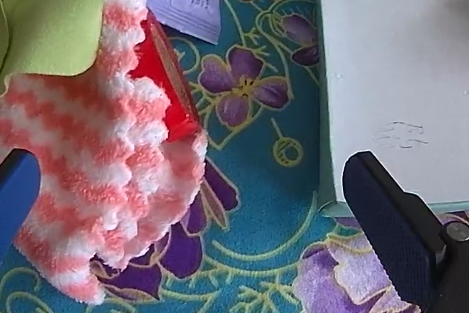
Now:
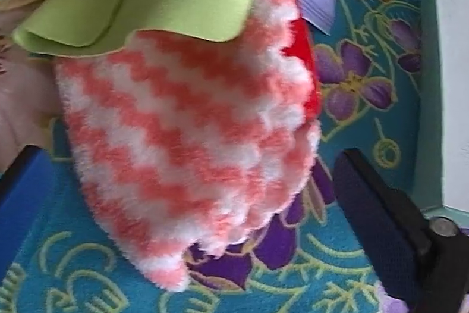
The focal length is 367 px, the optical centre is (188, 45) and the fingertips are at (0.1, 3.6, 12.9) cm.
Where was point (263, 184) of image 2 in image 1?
[144, 199]
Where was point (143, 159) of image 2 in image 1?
[40, 187]
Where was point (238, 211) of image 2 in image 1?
[127, 225]
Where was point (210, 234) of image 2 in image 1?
[103, 248]
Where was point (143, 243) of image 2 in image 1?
[47, 262]
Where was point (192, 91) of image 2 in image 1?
[74, 121]
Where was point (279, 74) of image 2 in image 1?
[129, 96]
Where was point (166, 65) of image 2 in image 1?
[53, 100]
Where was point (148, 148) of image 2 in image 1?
[43, 177]
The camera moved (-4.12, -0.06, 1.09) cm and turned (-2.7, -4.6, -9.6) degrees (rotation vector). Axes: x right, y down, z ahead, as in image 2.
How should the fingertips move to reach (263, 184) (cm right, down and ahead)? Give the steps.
Same point in image 1: (144, 199)
Lens distortion: too large to triangulate
Depth by eye ≈ 12.0 cm
Right of the camera ≈ 2.6 cm
Down from the camera ≈ 4.9 cm
From the fingertips = (right, down, depth) - fingertips = (2.6, 4.9, 12.0) - (0.1, 3.6, 12.9) = (2.5, 1.3, -0.9) cm
Between the fingers? maybe
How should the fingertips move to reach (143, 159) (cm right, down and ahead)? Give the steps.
Same point in image 1: (40, 187)
Lens distortion: too large to triangulate
Depth by eye ≈ 12.9 cm
Right of the camera ≈ -1.6 cm
Down from the camera ≈ 4.2 cm
From the fingertips = (right, down, depth) - fingertips = (-1.6, 4.2, 12.9) - (0.1, 3.6, 12.9) = (-1.7, 0.6, 0.0) cm
Between the fingers? yes
